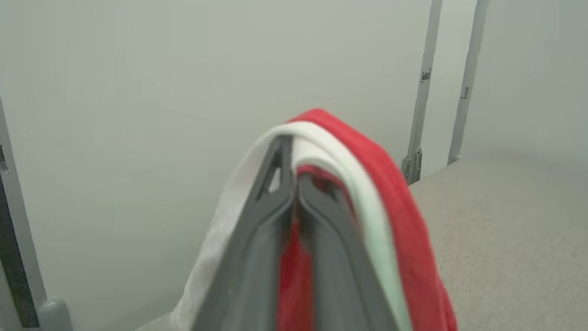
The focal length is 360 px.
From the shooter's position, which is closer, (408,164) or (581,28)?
(581,28)

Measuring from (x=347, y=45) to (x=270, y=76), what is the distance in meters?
0.233

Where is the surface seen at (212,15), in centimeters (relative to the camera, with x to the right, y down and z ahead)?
(-13.4, -24.3, 56.1)

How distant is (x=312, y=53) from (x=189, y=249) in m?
0.470

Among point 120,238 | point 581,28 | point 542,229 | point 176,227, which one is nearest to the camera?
point 542,229

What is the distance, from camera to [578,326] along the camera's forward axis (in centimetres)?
38.5

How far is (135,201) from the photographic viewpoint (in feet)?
1.966

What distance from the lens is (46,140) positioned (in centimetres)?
47.4

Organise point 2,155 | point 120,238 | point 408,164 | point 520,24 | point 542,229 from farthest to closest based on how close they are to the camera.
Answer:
point 408,164 > point 520,24 > point 120,238 > point 542,229 > point 2,155

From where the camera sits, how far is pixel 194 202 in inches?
26.93

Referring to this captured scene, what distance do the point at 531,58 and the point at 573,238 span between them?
1.767 ft

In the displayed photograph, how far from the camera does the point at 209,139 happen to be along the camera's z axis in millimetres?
653

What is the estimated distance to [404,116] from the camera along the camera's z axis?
1.120m

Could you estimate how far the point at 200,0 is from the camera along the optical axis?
539 mm

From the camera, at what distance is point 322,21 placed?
73.2cm

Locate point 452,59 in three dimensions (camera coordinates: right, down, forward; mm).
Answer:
(478, -318, 1046)

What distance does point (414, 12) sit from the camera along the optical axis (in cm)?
96.0

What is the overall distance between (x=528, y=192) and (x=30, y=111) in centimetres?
81.1

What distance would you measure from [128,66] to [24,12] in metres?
0.138

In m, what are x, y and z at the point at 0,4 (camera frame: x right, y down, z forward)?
(-0.334, -0.182, 0.383)

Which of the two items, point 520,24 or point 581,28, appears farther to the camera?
point 520,24

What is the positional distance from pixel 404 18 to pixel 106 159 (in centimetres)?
80.8

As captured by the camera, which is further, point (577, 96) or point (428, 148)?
point (428, 148)
